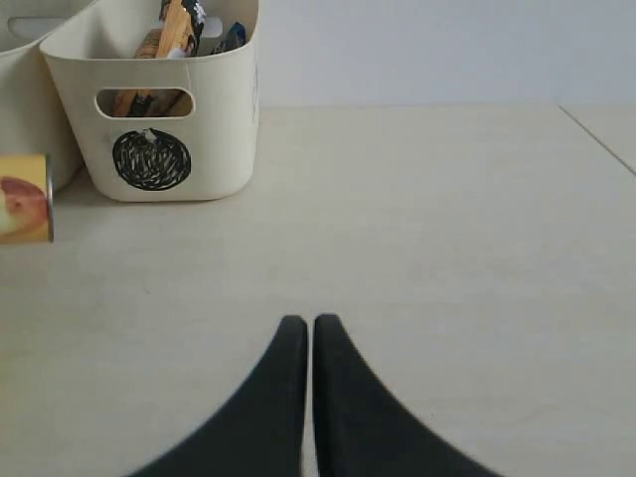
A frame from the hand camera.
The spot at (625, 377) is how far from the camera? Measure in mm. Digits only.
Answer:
316
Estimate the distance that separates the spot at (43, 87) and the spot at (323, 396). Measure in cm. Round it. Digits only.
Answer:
45
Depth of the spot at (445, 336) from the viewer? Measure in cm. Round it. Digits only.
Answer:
34
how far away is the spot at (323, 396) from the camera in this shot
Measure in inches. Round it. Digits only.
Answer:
3
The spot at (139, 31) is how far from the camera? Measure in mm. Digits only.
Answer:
594
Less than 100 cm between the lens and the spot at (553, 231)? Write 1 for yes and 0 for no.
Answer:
1
